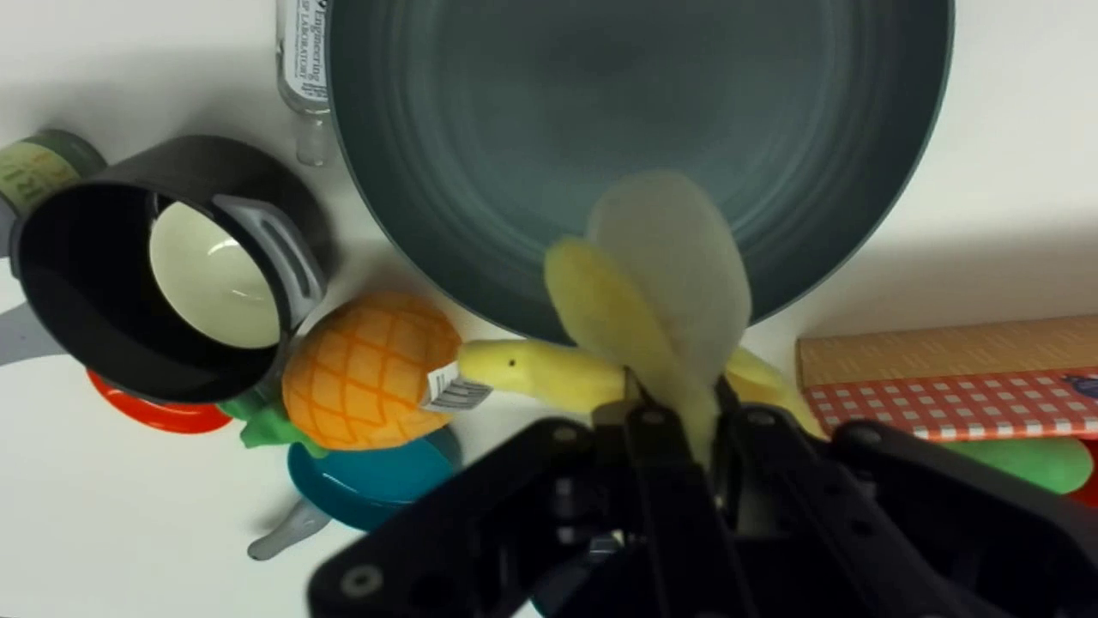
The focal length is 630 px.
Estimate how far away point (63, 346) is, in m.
0.296
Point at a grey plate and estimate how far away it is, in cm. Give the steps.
Pixel: (509, 101)
Edge pixels: (351, 170), (911, 170)
Apparent size = 911 − 351 = 560 px
Actual size ≈ 25.2 cm
Depth = focal length × actual size / apparent size = 630 × 25.2 / 560 = 28.4 cm
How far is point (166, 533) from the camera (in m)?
0.535
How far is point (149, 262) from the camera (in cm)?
32.9
